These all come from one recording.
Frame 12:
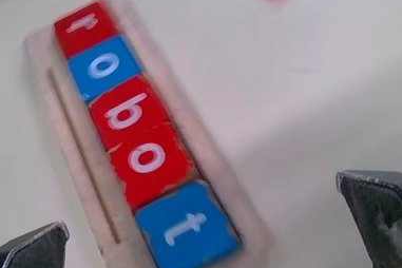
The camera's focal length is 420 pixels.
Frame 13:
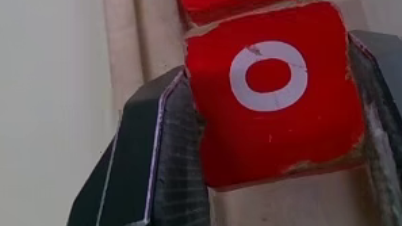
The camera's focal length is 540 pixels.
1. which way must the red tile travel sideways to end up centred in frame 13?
left
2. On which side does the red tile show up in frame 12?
left
